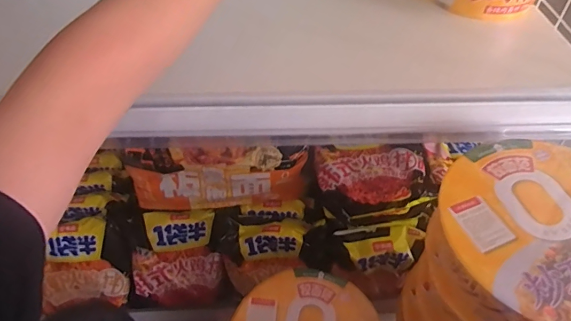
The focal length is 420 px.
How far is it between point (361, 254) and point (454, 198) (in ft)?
0.86

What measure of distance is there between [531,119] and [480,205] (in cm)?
15.7

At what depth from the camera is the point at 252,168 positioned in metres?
0.55

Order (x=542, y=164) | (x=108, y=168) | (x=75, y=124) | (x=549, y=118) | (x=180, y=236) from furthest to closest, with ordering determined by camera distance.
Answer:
(x=108, y=168), (x=180, y=236), (x=549, y=118), (x=542, y=164), (x=75, y=124)

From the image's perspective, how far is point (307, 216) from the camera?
623 mm

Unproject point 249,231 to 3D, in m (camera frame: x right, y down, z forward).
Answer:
(-0.052, 0.102, 0.610)

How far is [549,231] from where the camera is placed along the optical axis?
30.1cm

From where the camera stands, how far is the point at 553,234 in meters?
0.30

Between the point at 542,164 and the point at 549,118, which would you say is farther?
the point at 549,118

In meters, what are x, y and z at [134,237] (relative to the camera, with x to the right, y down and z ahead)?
(-0.215, 0.110, 0.610)

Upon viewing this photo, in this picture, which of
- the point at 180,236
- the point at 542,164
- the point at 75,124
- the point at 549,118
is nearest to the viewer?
the point at 75,124

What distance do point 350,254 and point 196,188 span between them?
0.23 meters

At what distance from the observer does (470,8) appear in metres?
0.51

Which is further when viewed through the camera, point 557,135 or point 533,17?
point 533,17

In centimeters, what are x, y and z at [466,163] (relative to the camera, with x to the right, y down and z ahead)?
(15.3, 0.2, 34.5)

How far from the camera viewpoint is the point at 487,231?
0.30 meters

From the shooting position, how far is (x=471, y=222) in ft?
1.01

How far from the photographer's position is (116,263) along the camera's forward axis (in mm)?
613

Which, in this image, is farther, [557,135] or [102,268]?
[102,268]

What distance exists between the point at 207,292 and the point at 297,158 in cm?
25.3

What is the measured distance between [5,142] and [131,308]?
453mm

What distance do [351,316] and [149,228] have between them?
12.52 inches

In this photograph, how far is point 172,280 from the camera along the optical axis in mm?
625
